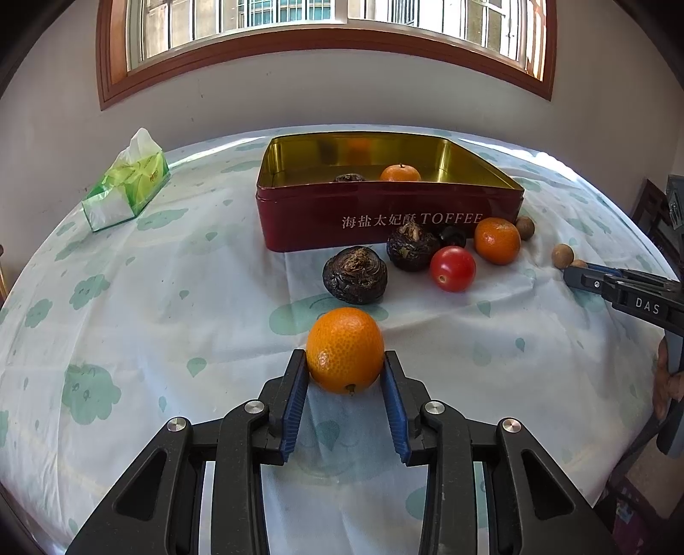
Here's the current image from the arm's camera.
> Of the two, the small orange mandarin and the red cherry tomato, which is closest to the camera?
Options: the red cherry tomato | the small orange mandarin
the small orange mandarin
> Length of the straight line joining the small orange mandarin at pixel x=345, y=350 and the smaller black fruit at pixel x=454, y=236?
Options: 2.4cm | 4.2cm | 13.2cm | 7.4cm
13.2cm
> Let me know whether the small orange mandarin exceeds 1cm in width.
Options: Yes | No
Yes
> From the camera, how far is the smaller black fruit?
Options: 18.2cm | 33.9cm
18.2cm
